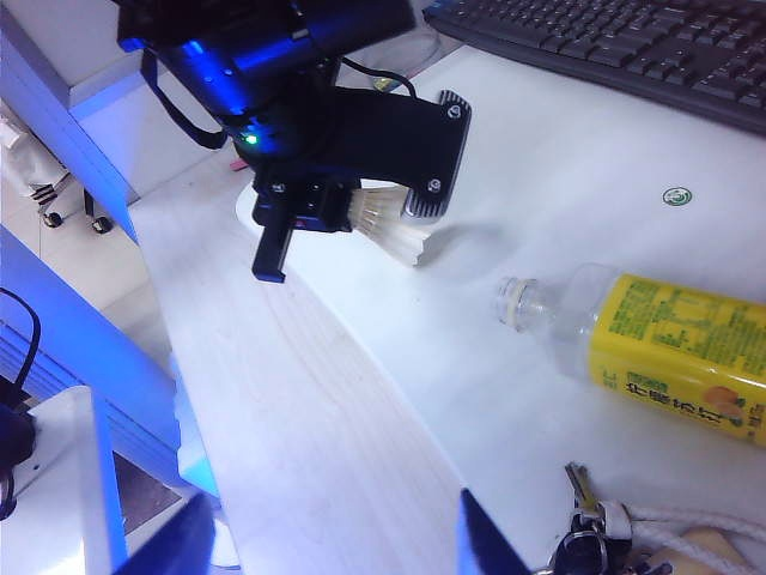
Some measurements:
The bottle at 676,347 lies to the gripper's right.
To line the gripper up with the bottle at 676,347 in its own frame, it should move 139 millimeters right and 75 millimeters down.
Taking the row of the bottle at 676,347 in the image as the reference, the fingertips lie below it.
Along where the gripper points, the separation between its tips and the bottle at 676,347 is 142 millimeters.
